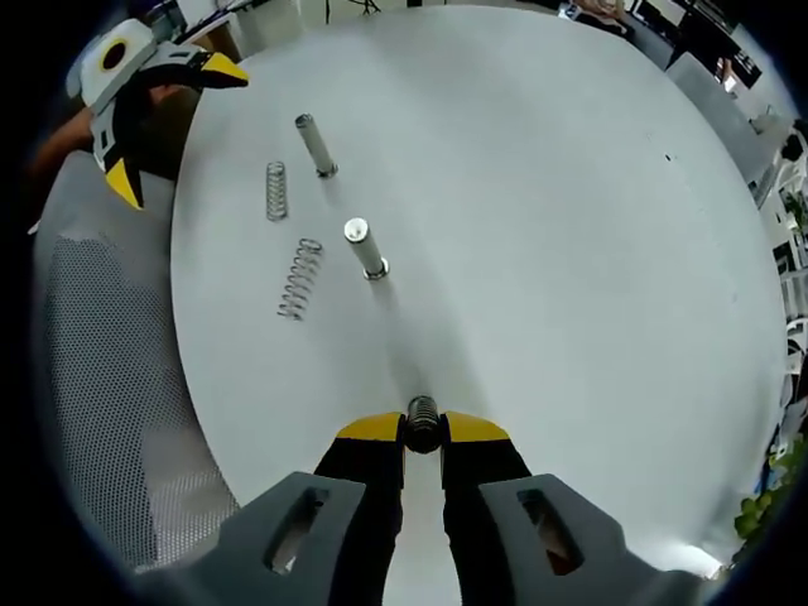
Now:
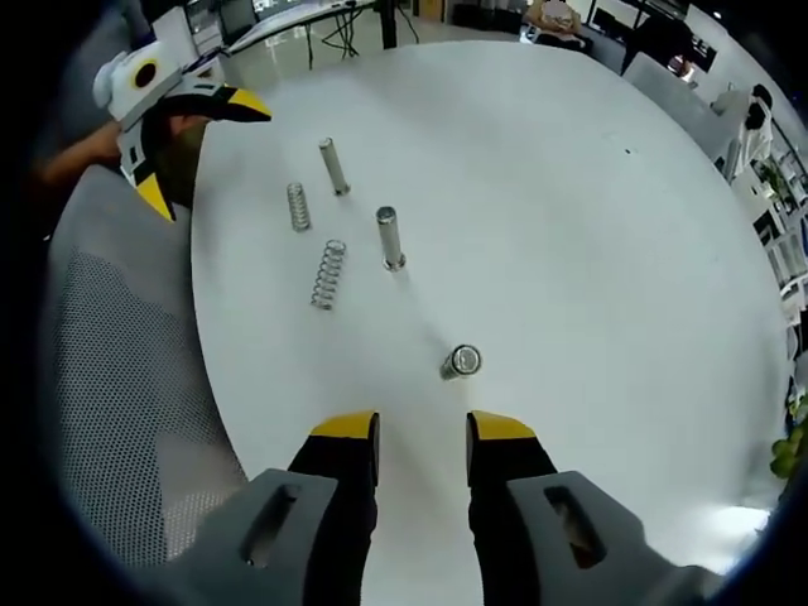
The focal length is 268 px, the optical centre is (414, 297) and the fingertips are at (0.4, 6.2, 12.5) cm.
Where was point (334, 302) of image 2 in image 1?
[304, 311]
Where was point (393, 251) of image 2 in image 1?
[372, 261]
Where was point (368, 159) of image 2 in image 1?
[362, 134]
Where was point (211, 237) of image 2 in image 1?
[190, 215]
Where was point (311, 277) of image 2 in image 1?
[281, 280]
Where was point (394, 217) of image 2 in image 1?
[368, 233]
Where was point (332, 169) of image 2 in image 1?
[314, 150]
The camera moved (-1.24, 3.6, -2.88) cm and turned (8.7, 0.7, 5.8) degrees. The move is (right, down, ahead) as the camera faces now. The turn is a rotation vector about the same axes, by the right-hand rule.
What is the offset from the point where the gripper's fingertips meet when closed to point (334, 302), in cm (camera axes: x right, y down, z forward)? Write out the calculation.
Same point in image 1: (304, 311)
Lens distortion: small
Without the rotation = (304, 311) rotated by (-8.7, -0.7, -5.8) degrees = (302, 364)
Disparity in y = 364 - 302 = 62 px
Pixels from centre = 364 - 297 = 67 px
Depth = (focal length * move down - pixels from centre * move ahead) / disparity = (268 * 3.6 - 67 * (-2.88)) / 62 = (964.8 - (-192.96)) / 62 = 1157.76 / 62 = 18.7 cm
Right of the camera = (x - centre x) * depth / focal length = (334 - 414) * 18.7 / 268 = -5.6 cm
Down from the camera = (y - centre y) * depth / focal length = (302 - 297) * 18.7 / 268 = 0.3 cm
Offset = (right, down, depth) - fingertips = (-5.6, 0.3, 18.7) - (0.4, 6.2, 12.5) = (-6.0, -5.9, 6.2) cm
Between the fingers? no
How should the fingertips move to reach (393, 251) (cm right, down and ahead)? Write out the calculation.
Same point in image 1: (372, 261)
Lens distortion: small
Without the rotation = (372, 261) rotated by (-8.7, -0.7, -5.8) degrees = (368, 306)
Disparity in y = 306 - 251 = 55 px
Pixels from centre = 306 - 297 = 9 px
Depth = (focal length * move down - pixels from centre * move ahead) / disparity = (268 * 3.6 - 9 * (-2.88)) / 55 = (964.8 - (-25.92)) / 55 = 990.72 / 55 = 18.0 cm
Right of the camera = (x - centre x) * depth / focal length = (393 - 414) * 18.0 / 268 = -1.4 cm
Down from the camera = (y - centre y) * depth / focal length = (251 - 297) * 18.0 / 268 = -3.1 cm
Offset = (right, down, depth) - fingertips = (-1.4, -3.1, 18.0) - (0.4, 6.2, 12.5) = (-1.8, -9.3, 5.5) cm
Between the fingers? no
